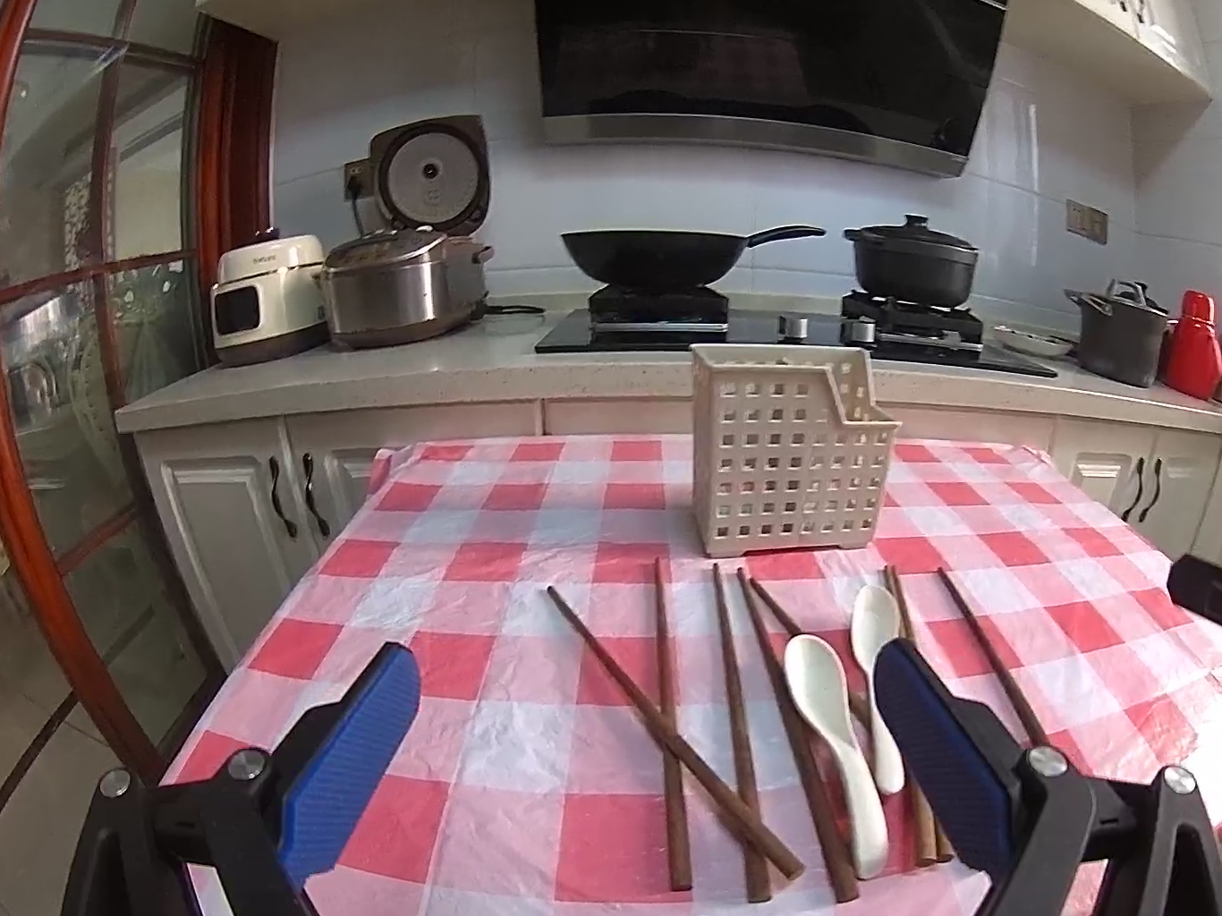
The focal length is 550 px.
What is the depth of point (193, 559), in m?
0.75
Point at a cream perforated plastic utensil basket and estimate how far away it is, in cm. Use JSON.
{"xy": [789, 464], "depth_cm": 38.7}
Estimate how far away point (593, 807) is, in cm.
22.2
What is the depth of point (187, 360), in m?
1.00
